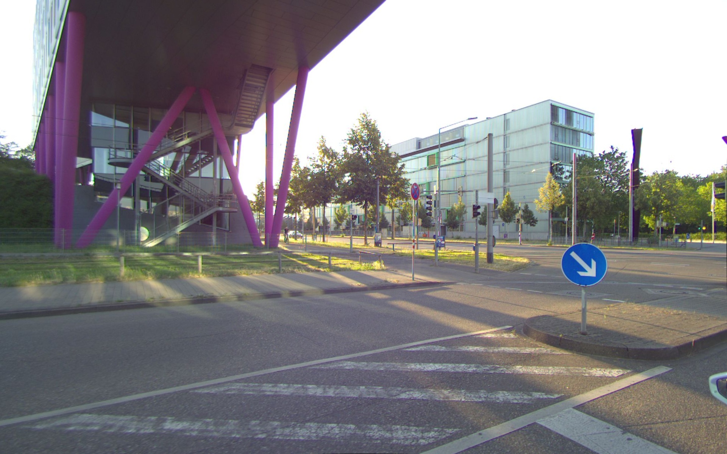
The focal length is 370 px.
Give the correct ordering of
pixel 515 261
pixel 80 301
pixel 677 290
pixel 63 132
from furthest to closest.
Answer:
pixel 63 132
pixel 515 261
pixel 677 290
pixel 80 301

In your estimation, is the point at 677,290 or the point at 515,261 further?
the point at 515,261

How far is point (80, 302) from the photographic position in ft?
25.0

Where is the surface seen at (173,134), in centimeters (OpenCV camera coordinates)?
(-1476, -698, 2847)

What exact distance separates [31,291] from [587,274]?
1134 centimetres

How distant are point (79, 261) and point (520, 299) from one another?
18.0m

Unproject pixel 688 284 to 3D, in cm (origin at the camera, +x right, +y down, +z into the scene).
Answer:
(951, 156, 1099)

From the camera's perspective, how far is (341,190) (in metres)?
38.1

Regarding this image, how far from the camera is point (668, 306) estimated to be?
23.3ft

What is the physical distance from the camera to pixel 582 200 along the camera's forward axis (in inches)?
2285

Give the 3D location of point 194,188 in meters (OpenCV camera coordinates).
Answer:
(-15.50, -3.54, 33.71)

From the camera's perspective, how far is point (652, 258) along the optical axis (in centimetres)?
2043

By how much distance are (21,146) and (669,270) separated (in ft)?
265

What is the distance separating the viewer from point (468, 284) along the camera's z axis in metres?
11.8

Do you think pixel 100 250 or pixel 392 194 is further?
pixel 392 194

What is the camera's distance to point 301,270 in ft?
44.3

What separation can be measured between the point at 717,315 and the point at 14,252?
25923 mm

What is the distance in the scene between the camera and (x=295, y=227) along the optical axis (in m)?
56.7

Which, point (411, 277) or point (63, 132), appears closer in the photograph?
point (411, 277)

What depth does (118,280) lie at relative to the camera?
34.0ft

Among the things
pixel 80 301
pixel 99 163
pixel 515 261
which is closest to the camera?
pixel 80 301

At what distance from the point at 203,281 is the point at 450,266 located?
35.7 feet

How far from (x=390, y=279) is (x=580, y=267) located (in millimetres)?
7079
